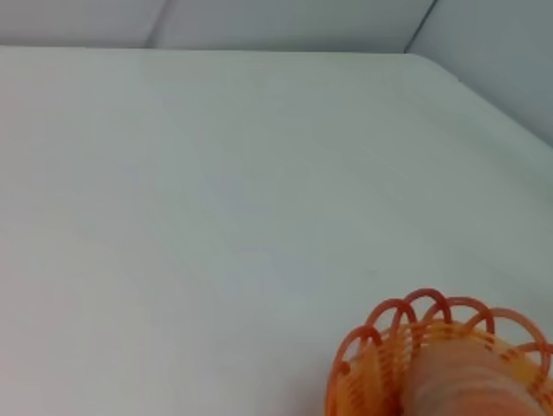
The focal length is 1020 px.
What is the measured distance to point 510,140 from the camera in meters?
0.88

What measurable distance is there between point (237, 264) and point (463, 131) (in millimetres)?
397

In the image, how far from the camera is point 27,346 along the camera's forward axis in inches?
14.76

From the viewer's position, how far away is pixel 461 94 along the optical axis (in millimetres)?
925

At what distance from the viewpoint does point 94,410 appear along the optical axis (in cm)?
36.4

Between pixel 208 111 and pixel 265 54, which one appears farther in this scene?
pixel 265 54

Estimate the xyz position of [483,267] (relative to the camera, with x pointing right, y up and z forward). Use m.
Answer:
(0.127, -0.037, 0.623)

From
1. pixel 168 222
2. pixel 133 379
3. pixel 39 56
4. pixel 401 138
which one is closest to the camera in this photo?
pixel 133 379

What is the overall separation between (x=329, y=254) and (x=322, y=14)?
31.3 centimetres

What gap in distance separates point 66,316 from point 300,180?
0.760 ft

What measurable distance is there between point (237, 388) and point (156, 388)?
0.04m

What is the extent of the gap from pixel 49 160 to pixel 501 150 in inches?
18.32

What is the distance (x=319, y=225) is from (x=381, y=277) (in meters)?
0.05

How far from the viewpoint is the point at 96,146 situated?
0.52 metres

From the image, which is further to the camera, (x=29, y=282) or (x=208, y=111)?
(x=208, y=111)

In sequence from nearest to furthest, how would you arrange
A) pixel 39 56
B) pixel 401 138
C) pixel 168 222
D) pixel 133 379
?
pixel 133 379 < pixel 168 222 < pixel 39 56 < pixel 401 138

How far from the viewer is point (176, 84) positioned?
63.3 cm

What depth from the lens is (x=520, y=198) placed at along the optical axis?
0.76 metres

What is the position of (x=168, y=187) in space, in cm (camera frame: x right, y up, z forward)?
(-5.4, 1.1, 51.9)

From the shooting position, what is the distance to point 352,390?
0.40 metres

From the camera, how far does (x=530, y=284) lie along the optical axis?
25.07 inches

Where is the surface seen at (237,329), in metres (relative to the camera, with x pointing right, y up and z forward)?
(-0.017, -0.052, 0.445)

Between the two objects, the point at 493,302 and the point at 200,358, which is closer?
the point at 200,358
